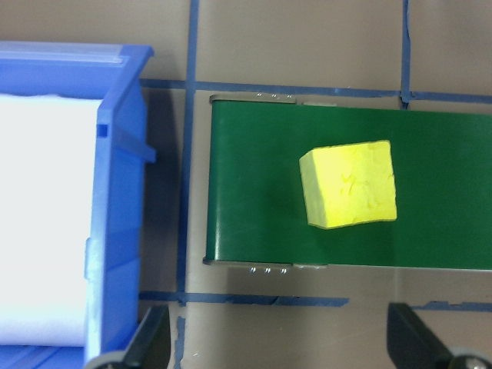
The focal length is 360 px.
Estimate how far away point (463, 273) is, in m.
0.394
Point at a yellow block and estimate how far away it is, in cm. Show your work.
Position in the image: (350, 185)
Edge pixels: (303, 191), (395, 179)
Size in pixels = sqrt((395 - 303)**2 + (191 - 179)**2) = 93 px
True size ~ 7.7 cm
Depth = focal length * true size / size in pixels = 360 * 7.7 / 93 = 29.8 cm
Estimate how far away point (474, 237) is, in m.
0.328
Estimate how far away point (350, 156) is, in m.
0.284
